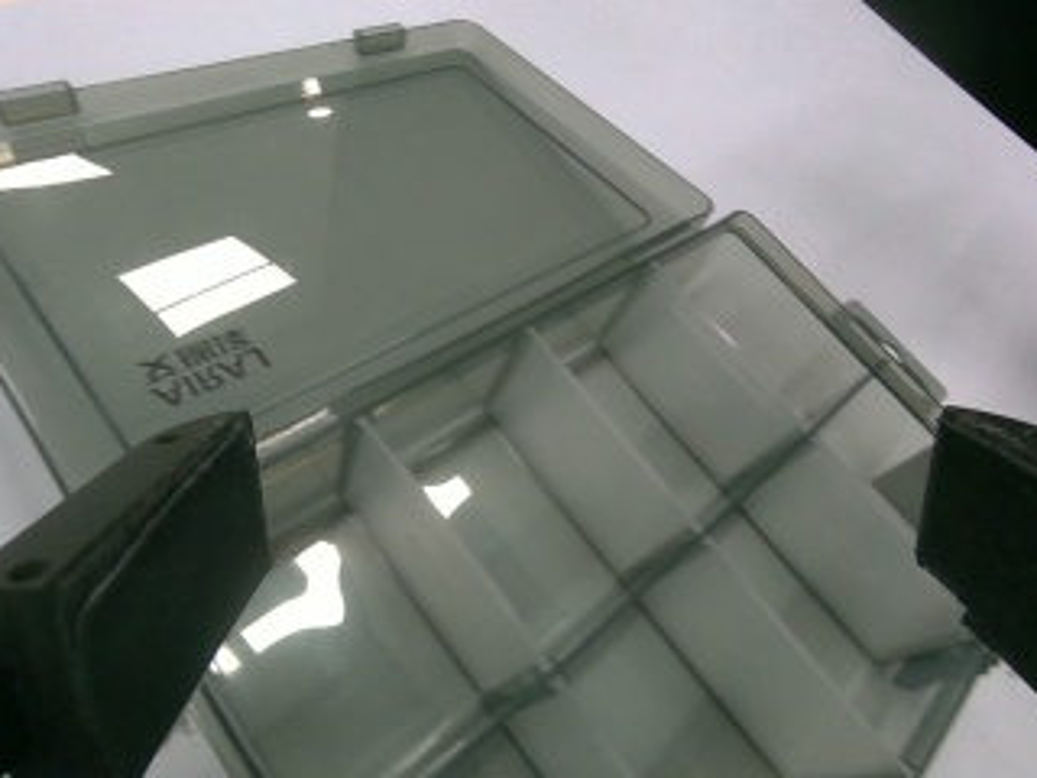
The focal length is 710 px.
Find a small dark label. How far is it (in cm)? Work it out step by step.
Pixel: (205, 364)
Opposite edges: (147, 387), (256, 347)
Apparent size = sqrt((256 - 147)**2 + (387 - 347)**2) = 116 px
Actual size ~ 2.8 cm
Distance = focal length * actual size / apparent size = 710 * 2.8 / 116 = 17.1 cm
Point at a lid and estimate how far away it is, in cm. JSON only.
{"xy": [228, 235], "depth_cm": 20.5}
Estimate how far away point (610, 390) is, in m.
0.22
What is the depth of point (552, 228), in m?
0.25
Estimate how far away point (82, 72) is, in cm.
21.8
